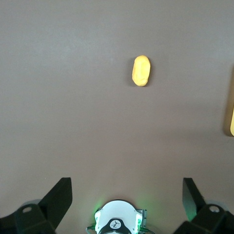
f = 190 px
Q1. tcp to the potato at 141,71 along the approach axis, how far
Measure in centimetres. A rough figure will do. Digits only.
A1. 41

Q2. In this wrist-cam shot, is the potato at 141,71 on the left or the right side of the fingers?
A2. right

